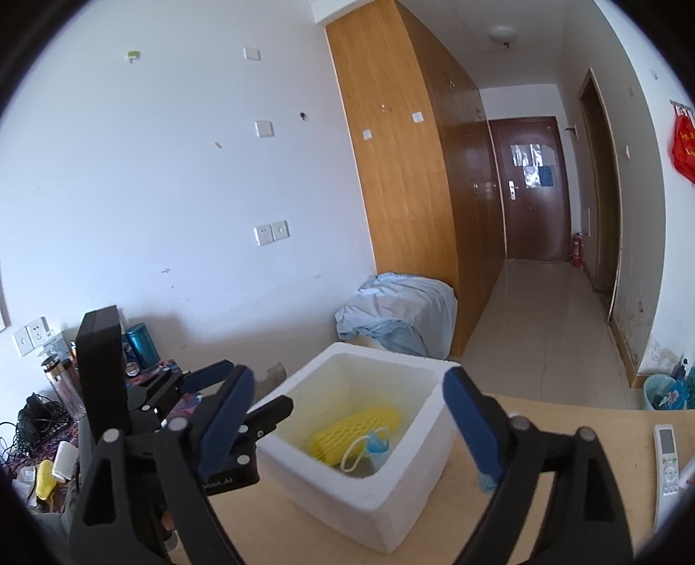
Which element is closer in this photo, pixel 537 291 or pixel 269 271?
pixel 269 271

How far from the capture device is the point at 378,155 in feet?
4.851

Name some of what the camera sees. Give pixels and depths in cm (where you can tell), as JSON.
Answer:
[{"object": "blue face mask", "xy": [376, 443], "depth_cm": 23.0}, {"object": "cluttered shelf", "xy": [61, 417]}, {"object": "white remote", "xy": [667, 456]}, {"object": "yellow foam net sleeve", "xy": [356, 433]}, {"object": "white foam box", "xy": [391, 500], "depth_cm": 14.7}]

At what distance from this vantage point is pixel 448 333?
148.0 cm

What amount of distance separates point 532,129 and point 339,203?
3.121 m

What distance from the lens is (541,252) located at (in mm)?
2983

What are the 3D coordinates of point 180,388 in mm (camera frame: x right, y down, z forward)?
(-146, 81, 188)

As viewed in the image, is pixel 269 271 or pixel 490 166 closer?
pixel 269 271

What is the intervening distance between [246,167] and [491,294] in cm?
241.6

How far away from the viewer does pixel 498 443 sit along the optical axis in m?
0.067

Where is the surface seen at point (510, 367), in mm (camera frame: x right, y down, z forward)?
(1017, 451, 1406)

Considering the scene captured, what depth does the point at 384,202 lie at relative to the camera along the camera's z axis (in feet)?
5.230

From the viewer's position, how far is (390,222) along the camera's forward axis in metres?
1.626

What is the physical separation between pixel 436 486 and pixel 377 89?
1815 mm

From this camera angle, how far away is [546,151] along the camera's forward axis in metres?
2.381

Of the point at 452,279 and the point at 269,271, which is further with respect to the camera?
the point at 452,279

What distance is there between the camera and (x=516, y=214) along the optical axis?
119.58 inches

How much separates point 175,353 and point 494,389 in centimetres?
159.3
